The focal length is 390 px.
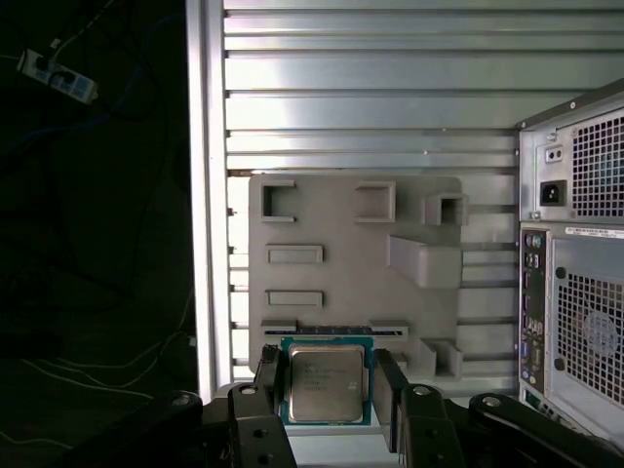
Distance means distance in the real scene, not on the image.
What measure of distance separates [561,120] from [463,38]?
0.430ft

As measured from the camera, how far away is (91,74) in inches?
45.82

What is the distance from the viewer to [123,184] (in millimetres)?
1193

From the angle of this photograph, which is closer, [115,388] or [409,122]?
[409,122]

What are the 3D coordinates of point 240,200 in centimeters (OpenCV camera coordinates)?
(-7.4, -4.0, 39.9)

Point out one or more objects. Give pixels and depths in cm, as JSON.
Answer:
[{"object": "cpu", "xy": [328, 382], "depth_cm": 15.2}, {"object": "grey parts holder", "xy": [331, 253], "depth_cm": 39.5}]

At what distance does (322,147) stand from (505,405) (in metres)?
0.326

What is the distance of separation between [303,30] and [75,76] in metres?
1.090

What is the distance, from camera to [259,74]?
1.278 ft

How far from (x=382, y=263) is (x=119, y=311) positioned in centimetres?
110.2

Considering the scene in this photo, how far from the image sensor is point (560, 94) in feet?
1.296

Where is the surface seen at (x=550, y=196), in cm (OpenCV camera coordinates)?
(22.7, -4.1, 36.4)

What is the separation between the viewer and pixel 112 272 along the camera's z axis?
47.93 inches

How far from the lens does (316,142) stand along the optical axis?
0.396m

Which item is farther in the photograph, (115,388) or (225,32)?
(115,388)

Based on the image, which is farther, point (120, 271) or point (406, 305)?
point (120, 271)

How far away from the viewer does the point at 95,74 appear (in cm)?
116.4

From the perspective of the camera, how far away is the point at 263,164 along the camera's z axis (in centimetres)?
39.7
